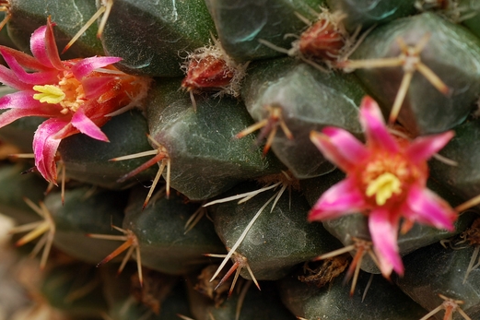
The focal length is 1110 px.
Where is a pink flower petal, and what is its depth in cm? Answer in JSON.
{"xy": [21, 103], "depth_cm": 10.1}
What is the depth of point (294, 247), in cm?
10.2
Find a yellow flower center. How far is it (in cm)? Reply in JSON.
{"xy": [62, 94], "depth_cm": 10.0}
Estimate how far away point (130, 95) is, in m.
0.106
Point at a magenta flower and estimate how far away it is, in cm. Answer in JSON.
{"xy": [382, 183], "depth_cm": 8.8}
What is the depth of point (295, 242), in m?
0.103
